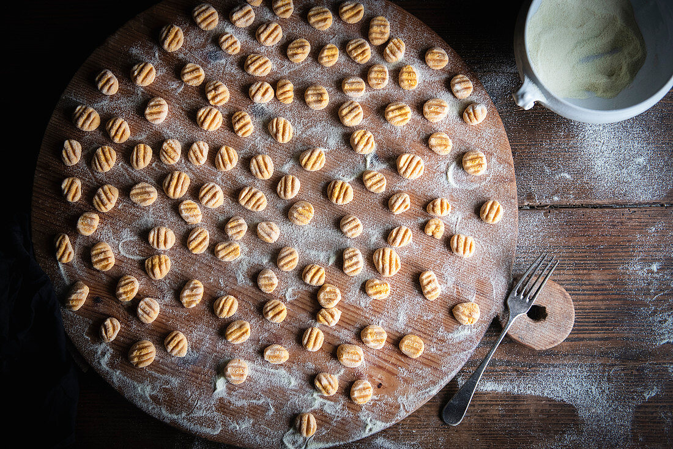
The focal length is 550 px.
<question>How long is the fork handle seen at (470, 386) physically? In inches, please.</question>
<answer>4.9</answer>
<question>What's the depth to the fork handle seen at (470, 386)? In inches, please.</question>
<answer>21.1</answer>
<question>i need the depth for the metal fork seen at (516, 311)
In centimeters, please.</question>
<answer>52.2</answer>
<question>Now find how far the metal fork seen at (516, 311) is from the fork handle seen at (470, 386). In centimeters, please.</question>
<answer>8.6</answer>
